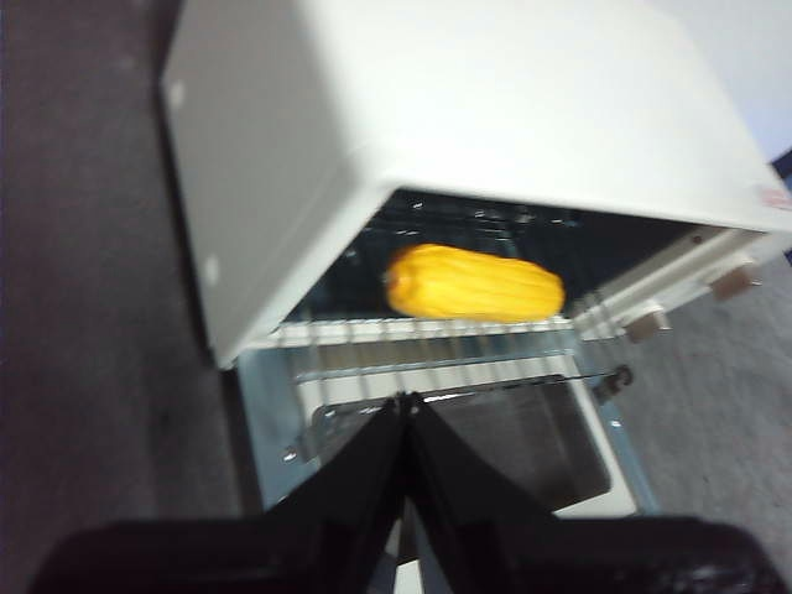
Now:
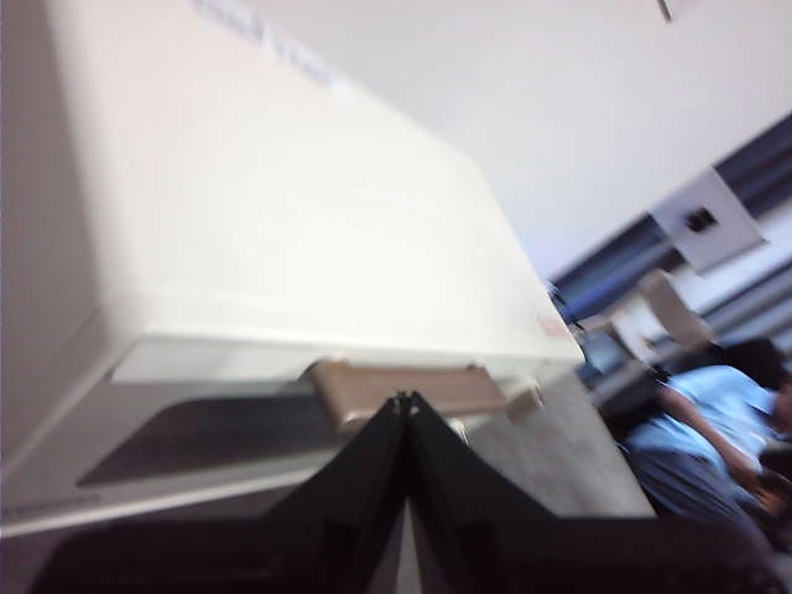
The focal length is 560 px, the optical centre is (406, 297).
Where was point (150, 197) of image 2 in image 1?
[378, 60]
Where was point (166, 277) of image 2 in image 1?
[397, 131]
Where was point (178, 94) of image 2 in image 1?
out of view
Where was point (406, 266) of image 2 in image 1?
[609, 126]
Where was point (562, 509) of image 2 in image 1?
[766, 405]
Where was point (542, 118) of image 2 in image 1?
out of view
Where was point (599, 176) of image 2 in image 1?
out of view
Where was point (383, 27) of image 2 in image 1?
out of view
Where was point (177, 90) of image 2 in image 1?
out of view
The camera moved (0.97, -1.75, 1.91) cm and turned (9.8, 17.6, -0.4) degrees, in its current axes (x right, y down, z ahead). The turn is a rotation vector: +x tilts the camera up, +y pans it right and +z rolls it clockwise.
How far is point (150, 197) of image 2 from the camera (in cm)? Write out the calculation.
Same point in image 1: (378, 60)
Lens distortion: small
Without the rotation = (378, 60) rotated by (-9.8, -17.6, 0.4) degrees = (205, 155)
Parallax in x = 205 - 150 = 55 px
Pixels from centre = 205 - 406 = -201 px
Depth = (focal length * move right - pixels from centre * move ahead) / parallax = (560 * 0.97 - (-201) * 1.91) / 55 = (543.2 - (-383.91)) / 55 = 927.11 / 55 = 16.9 cm
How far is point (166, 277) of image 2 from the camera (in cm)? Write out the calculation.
Same point in image 1: (397, 131)
Lens distortion: small
Without the rotation = (397, 131) rotated by (-9.8, -17.6, 0.4) degrees = (222, 225)
Parallax in x = 222 - 166 = 56 px
Pixels from centre = 222 - 406 = -184 px
Depth = (focal length * move right - pixels from centre * move ahead) / parallax = (560 * 0.97 - (-184) * 1.91) / 56 = (543.2 - (-351.44)) / 56 = 894.64 / 56 = 16.0 cm
